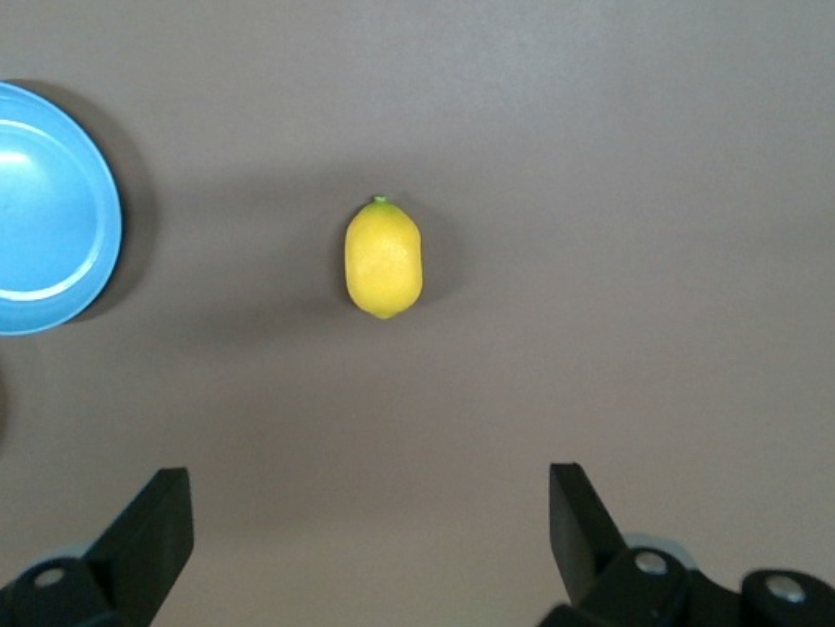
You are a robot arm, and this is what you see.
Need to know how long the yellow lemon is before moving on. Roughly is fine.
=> Approx. 9 cm
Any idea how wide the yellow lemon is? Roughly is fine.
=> Approx. 6 cm
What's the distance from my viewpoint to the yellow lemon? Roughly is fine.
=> Approx. 44 cm
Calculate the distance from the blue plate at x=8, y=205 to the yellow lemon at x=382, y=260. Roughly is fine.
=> Approx. 30 cm
